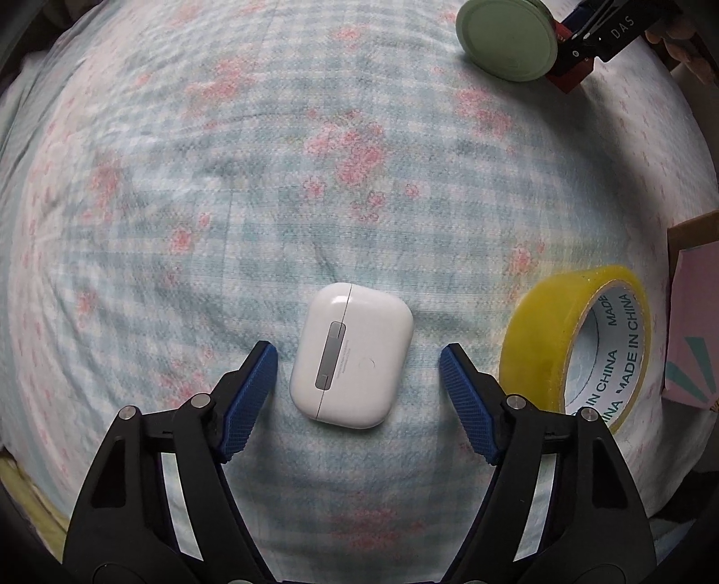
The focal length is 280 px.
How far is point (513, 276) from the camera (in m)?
0.12
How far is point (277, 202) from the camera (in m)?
0.12
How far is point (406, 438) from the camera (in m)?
0.11
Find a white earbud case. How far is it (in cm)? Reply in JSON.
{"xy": [352, 356], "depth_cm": 9.9}
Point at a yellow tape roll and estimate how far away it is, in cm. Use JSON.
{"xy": [577, 348], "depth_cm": 12.1}
